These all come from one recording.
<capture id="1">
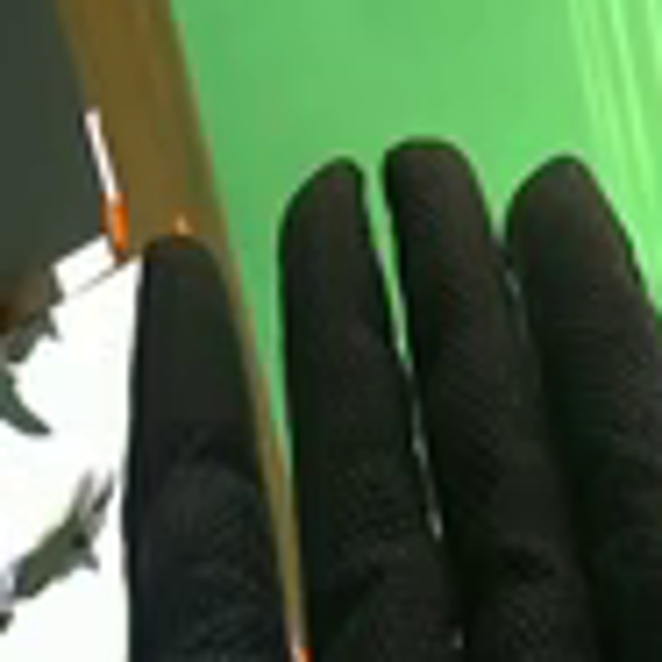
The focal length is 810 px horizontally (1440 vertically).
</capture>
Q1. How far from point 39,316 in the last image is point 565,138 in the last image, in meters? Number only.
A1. 0.953

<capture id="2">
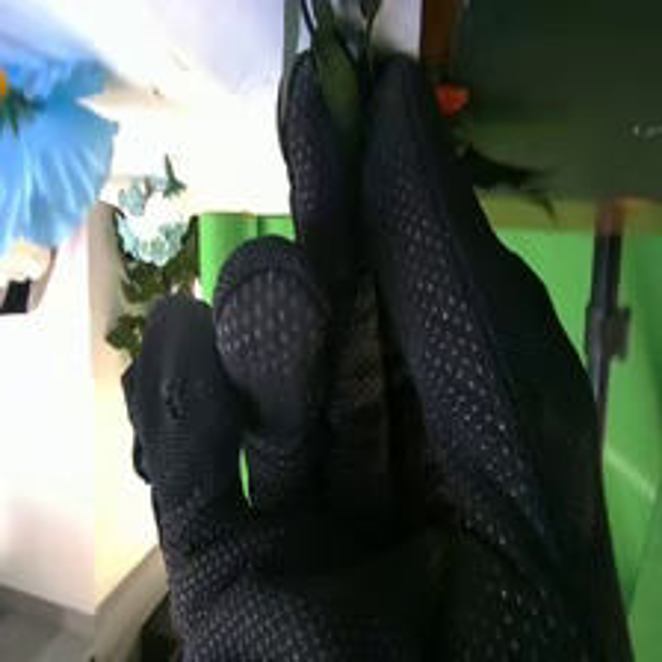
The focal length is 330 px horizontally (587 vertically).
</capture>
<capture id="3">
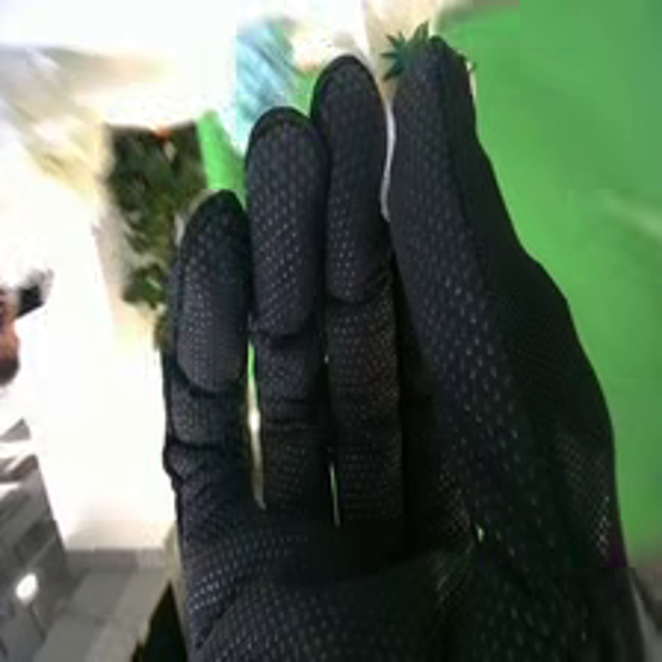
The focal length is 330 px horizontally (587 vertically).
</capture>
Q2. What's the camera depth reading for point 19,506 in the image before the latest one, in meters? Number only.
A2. 2.945

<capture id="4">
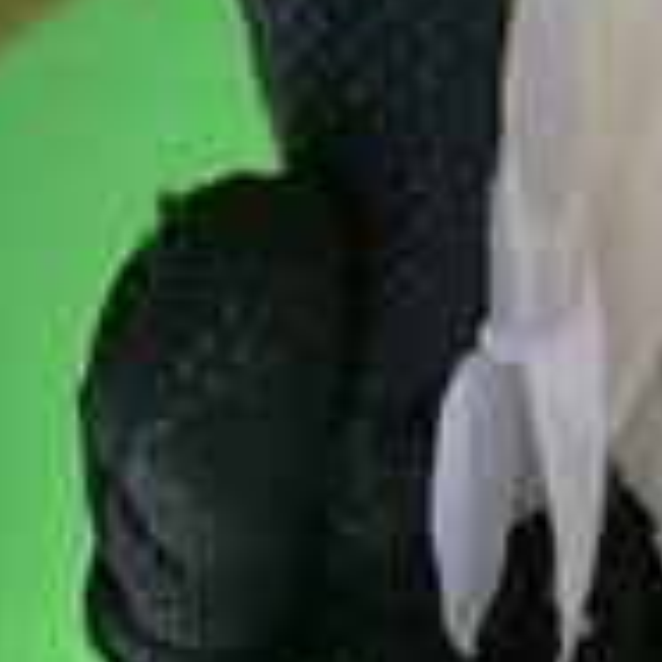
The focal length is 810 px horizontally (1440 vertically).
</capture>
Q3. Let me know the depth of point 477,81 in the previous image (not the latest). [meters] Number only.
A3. 0.908

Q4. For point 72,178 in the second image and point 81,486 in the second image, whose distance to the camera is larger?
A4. point 81,486 in the second image

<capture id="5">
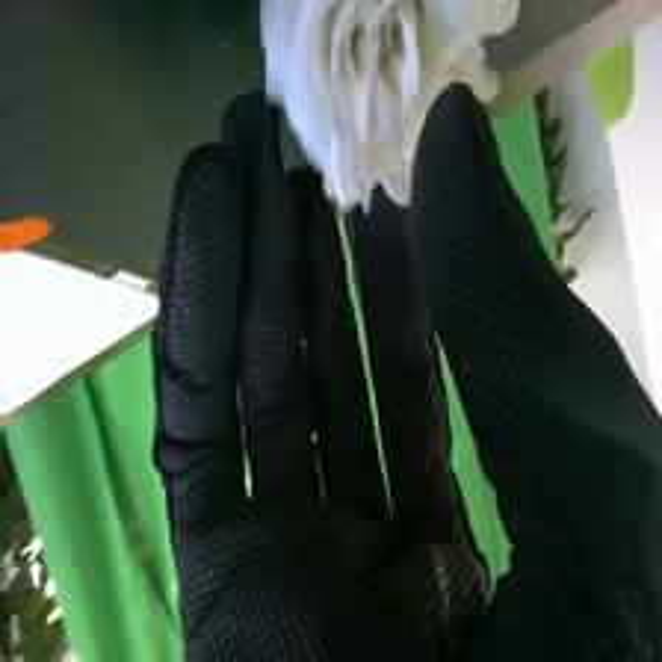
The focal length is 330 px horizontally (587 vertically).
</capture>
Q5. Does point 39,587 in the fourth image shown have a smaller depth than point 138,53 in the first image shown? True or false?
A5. false

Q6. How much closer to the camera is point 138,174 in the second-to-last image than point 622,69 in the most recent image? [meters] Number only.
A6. 1.116

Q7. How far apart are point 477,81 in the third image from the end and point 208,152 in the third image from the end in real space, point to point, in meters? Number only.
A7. 0.902

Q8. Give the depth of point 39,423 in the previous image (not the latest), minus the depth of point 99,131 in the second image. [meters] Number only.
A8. 1.052

